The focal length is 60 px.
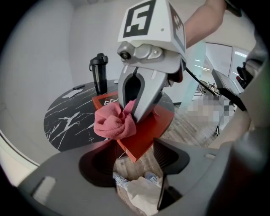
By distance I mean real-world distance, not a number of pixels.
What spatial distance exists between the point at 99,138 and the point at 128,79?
0.487 feet

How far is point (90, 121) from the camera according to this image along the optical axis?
16.6 centimetres

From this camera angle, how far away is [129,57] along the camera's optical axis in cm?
10.1

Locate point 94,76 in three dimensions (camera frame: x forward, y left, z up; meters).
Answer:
(0.285, 0.216, 0.167)

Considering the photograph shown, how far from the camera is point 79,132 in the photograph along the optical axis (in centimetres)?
12.9

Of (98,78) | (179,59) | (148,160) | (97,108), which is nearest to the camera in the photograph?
(179,59)

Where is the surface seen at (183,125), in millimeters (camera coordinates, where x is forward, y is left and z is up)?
(1079, -961, -355)

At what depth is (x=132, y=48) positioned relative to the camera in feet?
0.285

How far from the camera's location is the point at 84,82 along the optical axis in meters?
0.796

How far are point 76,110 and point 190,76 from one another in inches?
81.35

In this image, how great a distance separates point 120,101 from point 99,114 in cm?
5.1

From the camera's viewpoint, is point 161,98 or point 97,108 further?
point 161,98

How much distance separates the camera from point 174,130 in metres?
0.990

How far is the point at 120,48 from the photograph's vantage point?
0.291 feet

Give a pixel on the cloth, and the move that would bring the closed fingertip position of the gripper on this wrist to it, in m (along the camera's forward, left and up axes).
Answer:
(112, 123), offset (-0.015, 0.044, 0.029)

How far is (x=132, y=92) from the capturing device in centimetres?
14.0

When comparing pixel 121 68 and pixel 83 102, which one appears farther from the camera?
pixel 121 68
